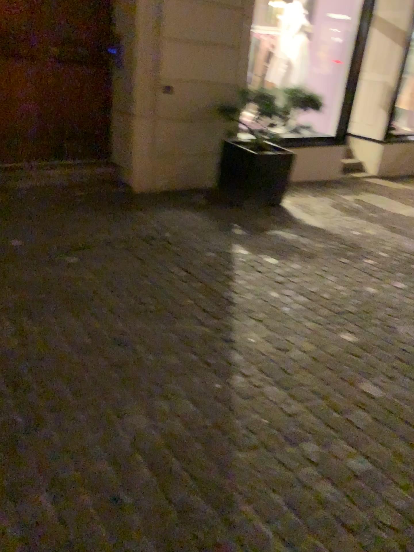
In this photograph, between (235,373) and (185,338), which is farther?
(185,338)

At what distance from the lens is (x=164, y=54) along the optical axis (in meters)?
4.65

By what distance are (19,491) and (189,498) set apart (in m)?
0.55

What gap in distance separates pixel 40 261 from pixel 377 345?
2281mm

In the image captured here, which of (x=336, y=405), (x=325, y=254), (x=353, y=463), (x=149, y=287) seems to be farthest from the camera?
(x=325, y=254)

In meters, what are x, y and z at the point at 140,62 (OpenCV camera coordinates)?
(-0.65, -2.05, 4.54)

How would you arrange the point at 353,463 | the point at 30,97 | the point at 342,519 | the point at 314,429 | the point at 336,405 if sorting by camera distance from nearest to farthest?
1. the point at 342,519
2. the point at 353,463
3. the point at 314,429
4. the point at 336,405
5. the point at 30,97

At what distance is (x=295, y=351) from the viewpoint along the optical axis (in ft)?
7.87

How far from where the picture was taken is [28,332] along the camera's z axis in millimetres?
2375

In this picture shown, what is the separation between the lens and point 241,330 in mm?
2572

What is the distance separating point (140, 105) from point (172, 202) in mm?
1040

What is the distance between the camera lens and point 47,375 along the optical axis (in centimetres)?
205

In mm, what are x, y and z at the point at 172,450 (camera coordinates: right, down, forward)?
(-123, 661, 1681)

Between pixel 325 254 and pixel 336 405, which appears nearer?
pixel 336 405

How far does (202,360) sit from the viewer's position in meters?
2.26

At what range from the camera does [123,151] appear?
16.3 feet

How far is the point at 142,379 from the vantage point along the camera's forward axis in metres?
2.07

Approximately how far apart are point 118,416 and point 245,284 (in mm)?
1560

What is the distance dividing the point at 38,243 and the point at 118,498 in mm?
2480

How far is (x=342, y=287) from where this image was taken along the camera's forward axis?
10.8 ft

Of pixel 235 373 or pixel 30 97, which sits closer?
pixel 235 373

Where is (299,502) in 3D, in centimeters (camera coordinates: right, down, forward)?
(31, 76, 151)

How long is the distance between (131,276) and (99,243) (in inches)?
26.4
